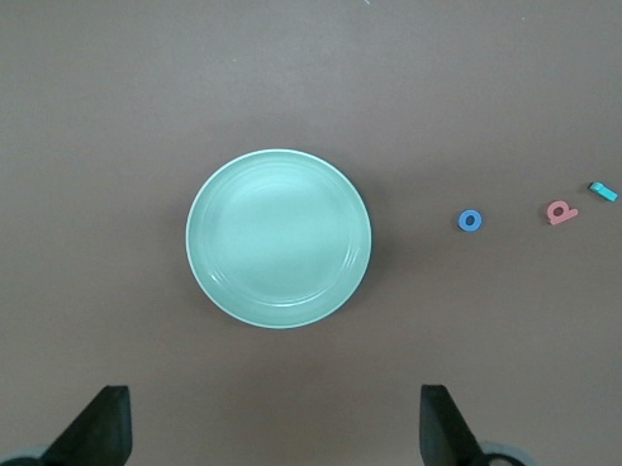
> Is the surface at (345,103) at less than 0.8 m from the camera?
Yes.
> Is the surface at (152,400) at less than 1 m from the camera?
Yes.
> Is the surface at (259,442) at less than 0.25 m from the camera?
No.
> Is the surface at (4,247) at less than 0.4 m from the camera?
No.
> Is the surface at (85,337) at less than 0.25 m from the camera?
No.
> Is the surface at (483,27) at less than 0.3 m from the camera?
No.
